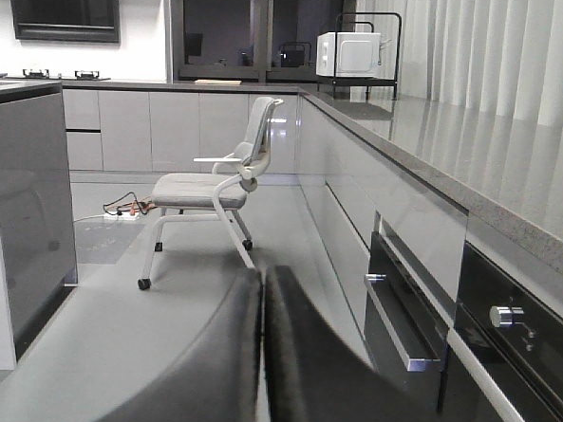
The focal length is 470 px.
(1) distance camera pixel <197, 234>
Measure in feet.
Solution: 9.3
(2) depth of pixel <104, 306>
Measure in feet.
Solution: 6.5
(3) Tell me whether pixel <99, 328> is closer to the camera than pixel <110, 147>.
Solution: yes
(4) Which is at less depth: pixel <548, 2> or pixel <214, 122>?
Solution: pixel <548, 2>
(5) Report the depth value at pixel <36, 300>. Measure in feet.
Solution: 5.8
